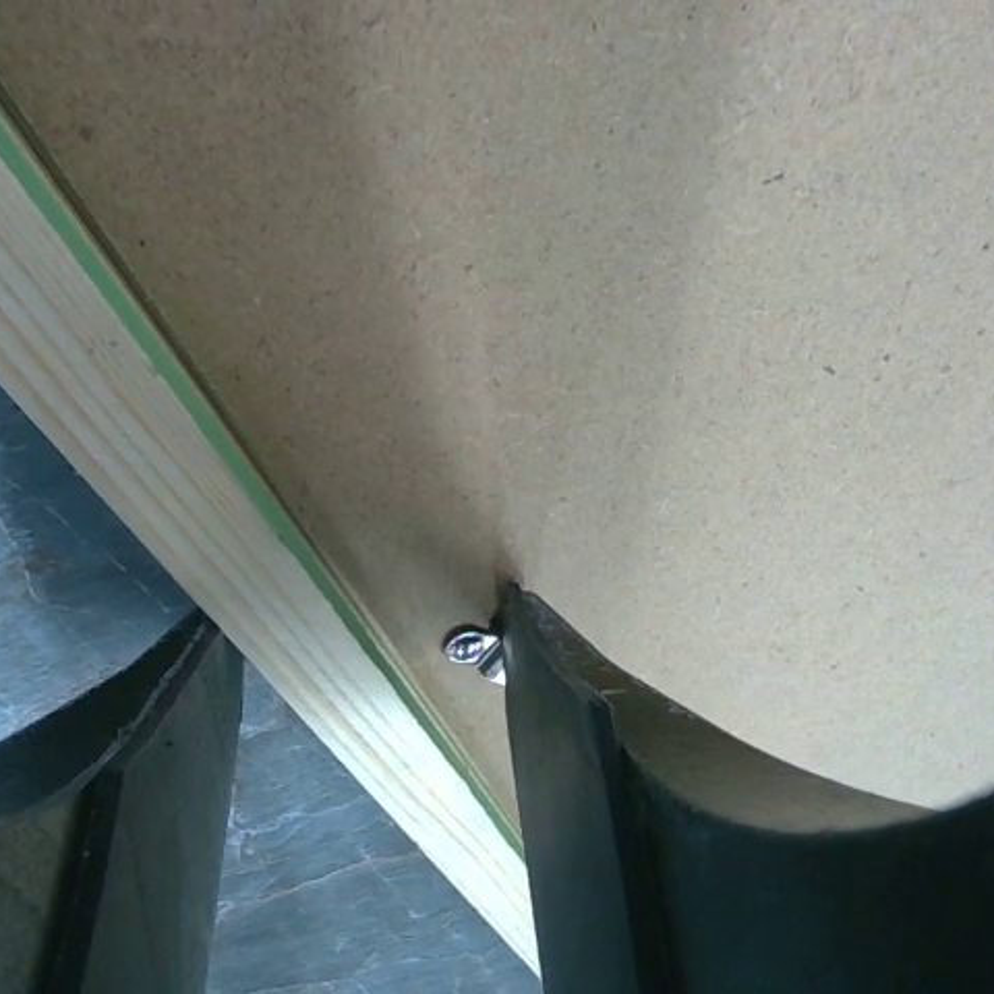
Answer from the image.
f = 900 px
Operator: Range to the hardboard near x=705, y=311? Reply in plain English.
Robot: Close to 12.5 cm.
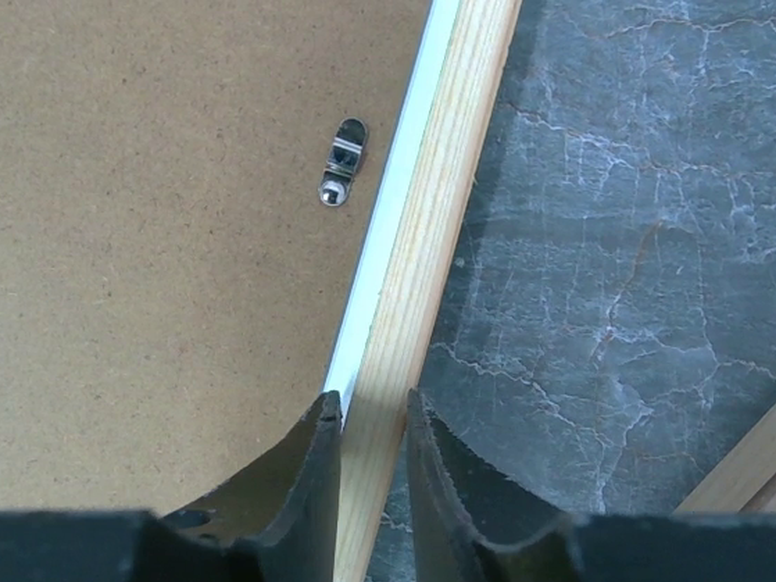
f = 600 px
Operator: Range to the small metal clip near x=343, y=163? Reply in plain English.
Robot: Close to 16.3 cm.
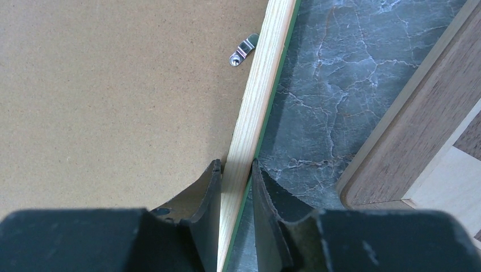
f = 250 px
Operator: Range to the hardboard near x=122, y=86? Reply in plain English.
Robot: Close to 17.0 cm.
